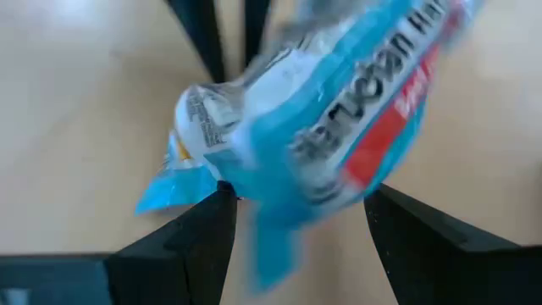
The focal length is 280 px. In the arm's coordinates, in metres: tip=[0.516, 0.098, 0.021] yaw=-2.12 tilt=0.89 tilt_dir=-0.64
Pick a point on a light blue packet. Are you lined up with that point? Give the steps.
Light blue packet: pixel (340, 119)
Spot straight below the gripper: (297, 199)
Offset right in the picture: about 0.004 m
Offset up in the picture: about 0.009 m
Picture right, in the arm's axes = (cos(yaw), sin(yaw)) = (cos(-2.12), sin(-2.12)) = (-0.522, -0.853)
Picture up, in the arm's axes = (-sin(yaw), cos(yaw)) = (0.853, -0.522)
Move = offset right * picture right + offset up * picture up = 0.004 * (-0.522, -0.853) + 0.009 * (0.853, -0.522) = (0.006, -0.008) m
New position = tip + move = (0.516, 0.098) + (0.006, -0.008) = (0.522, 0.090) m
Length of the move = sqrt(0.006^2 + (-0.008)^2) = 0.010 m
Lined up (within 0.02 m)? 0.010 < 0.02, so yes
